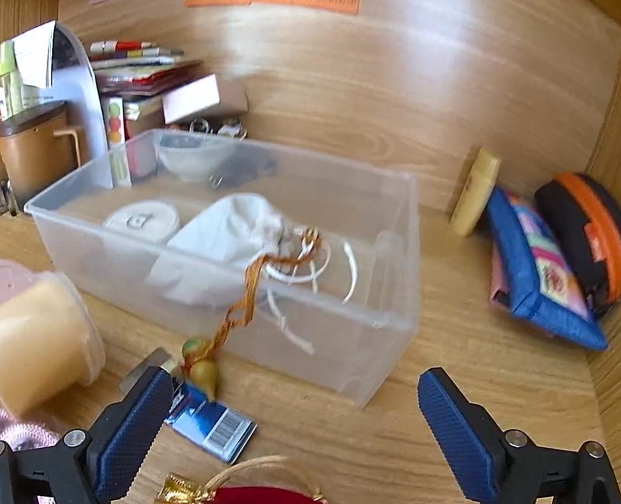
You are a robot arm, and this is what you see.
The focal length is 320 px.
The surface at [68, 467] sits 44 millimetres from the camera.
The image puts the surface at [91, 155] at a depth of 294 millimetres.
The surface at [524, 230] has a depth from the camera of 246 millimetres.
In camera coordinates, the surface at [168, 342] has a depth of 182 millimetres.
